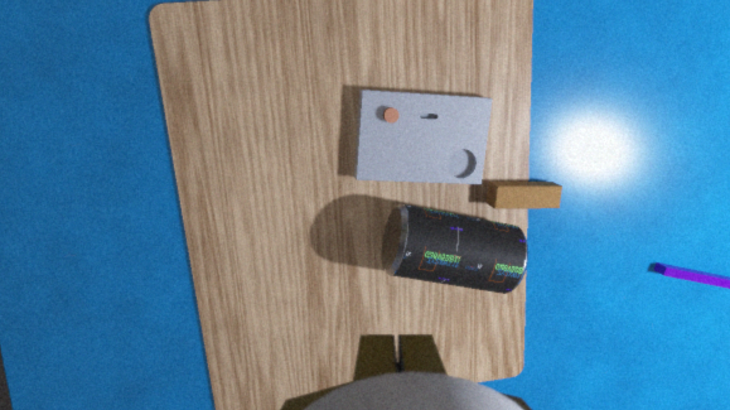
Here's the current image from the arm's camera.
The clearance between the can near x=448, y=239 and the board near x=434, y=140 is 2cm.
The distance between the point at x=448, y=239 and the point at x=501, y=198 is 8cm.
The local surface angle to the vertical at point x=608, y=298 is 90 deg.
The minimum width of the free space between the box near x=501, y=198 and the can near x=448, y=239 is 1cm.
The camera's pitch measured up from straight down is 17 deg.
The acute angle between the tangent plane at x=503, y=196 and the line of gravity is 89 deg.
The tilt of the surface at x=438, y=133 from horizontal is 0 deg.
